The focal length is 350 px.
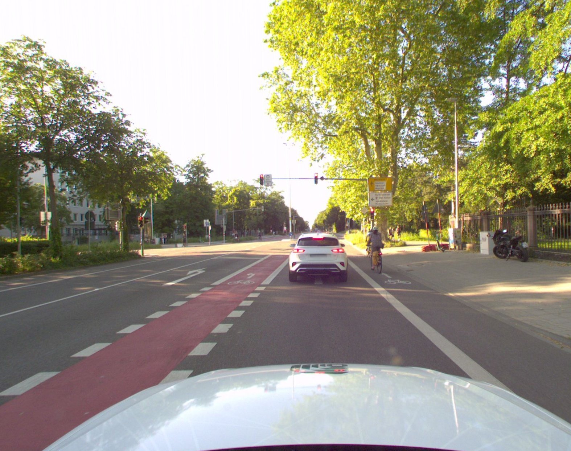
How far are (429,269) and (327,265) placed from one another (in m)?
4.88

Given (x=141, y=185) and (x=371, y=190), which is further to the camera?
(x=371, y=190)

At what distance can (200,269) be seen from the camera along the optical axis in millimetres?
15097

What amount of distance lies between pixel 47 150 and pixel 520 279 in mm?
20323

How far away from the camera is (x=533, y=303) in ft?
21.5

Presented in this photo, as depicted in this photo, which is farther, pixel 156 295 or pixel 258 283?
pixel 258 283

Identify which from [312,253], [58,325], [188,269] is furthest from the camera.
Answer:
[188,269]

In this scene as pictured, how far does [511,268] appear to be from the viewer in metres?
10.9

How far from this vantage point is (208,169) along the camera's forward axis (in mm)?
70297

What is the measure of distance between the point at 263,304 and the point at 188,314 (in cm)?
157

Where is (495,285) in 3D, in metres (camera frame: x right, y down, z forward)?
(5.47, 1.53, 8.65)

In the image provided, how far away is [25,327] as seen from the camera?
20.7 ft

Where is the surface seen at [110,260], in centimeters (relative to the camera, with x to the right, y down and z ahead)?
(-1082, 215, 2294)

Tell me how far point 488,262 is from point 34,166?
922 inches

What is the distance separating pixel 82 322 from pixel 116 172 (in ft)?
65.9

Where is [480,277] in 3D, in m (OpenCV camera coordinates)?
(5.82, 1.52, 9.96)

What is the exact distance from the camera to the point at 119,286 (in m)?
10.8

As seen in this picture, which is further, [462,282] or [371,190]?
[371,190]

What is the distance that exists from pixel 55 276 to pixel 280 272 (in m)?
9.62

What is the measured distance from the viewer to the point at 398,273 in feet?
41.5

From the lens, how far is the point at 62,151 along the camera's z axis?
1672 centimetres

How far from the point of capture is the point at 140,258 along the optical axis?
2635 cm

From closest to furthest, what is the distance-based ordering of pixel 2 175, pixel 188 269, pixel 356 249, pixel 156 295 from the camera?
pixel 156 295
pixel 188 269
pixel 2 175
pixel 356 249
